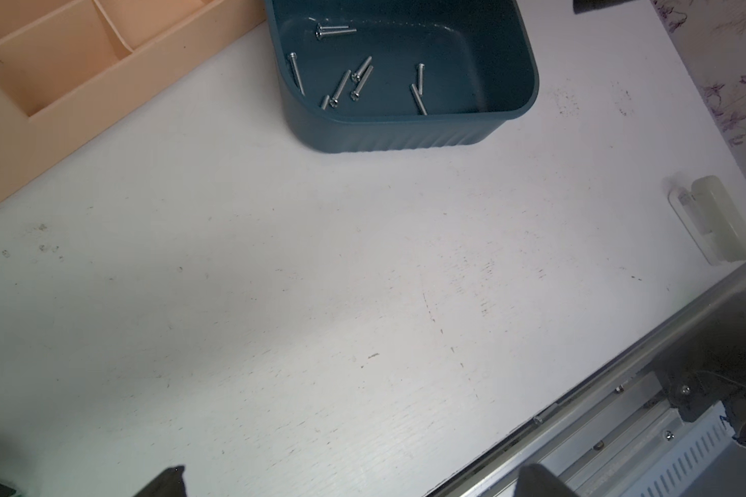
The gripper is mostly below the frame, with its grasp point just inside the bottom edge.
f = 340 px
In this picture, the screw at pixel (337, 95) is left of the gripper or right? Left for the screw at pixel (337, 95).
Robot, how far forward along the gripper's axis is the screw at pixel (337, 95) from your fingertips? About 12.2in, forward only.
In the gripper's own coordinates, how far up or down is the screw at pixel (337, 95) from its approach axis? It's 3.7in up.
